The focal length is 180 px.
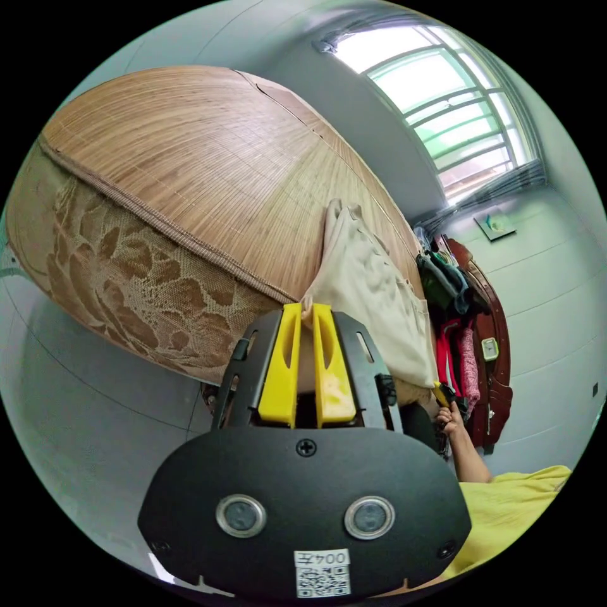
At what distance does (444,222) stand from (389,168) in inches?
49.19

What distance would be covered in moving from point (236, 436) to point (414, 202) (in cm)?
316.6

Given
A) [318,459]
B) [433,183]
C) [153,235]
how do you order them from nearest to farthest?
1. [318,459]
2. [153,235]
3. [433,183]

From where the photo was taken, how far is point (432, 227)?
7.368 ft

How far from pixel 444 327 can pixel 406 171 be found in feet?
7.074

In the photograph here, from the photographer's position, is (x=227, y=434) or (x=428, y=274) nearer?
(x=227, y=434)

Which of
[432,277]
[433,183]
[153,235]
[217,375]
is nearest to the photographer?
[153,235]

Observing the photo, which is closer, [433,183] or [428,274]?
[428,274]

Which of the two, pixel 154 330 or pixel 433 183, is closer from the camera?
pixel 154 330

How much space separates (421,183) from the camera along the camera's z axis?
1871 millimetres

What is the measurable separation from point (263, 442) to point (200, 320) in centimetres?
21.7

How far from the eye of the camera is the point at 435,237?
2.207 m

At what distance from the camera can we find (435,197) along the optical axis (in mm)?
1975

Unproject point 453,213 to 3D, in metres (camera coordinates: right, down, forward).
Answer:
(2.313, -1.503, 1.970)

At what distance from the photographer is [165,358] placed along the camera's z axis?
9.95 inches

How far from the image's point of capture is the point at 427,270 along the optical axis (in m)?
1.110

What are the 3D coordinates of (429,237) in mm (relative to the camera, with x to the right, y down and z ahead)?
(1958, -1134, 2277)

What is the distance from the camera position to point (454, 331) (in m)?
1.147

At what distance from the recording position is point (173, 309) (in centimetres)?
19.9

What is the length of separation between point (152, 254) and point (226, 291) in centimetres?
11.2

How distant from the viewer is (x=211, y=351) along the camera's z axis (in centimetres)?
24.8

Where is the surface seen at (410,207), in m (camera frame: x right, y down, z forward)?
(1.637, -1.580, 2.224)

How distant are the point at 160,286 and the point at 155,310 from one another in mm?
36
